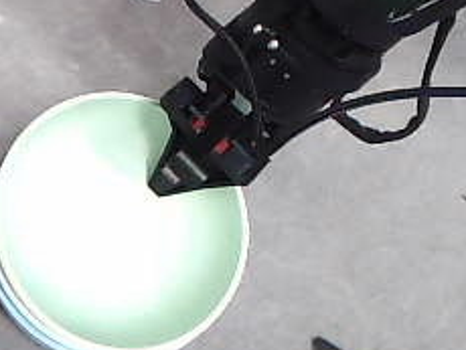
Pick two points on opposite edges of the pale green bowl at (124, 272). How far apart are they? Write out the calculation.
Actual span ≈ 14.6 cm
Edges: (18, 139), (201, 330)
Span in the image = √((201 - 18)² + (330 - 139)²) = 265 px
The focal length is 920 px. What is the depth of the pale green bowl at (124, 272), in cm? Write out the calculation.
Depth = focal length × actual span / span in the image = 920 × 14.6 / 265 = 50.7 cm
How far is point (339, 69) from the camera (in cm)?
42.3
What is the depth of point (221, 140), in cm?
48.3
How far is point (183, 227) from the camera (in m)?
0.519
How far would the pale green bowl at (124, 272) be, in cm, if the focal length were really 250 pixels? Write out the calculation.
Depth = focal length × actual span / span in the image = 250 × 14.6 / 265 = 13.8 cm
